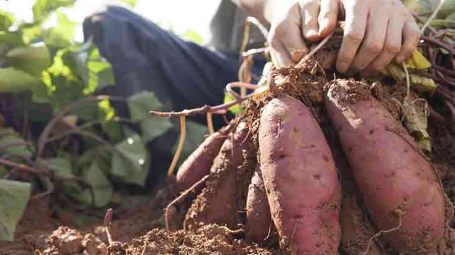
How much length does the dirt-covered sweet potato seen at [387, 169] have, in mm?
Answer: around 189 mm
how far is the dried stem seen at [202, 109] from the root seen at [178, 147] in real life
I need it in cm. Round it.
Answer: around 11 cm
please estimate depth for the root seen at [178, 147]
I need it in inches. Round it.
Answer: around 36 in
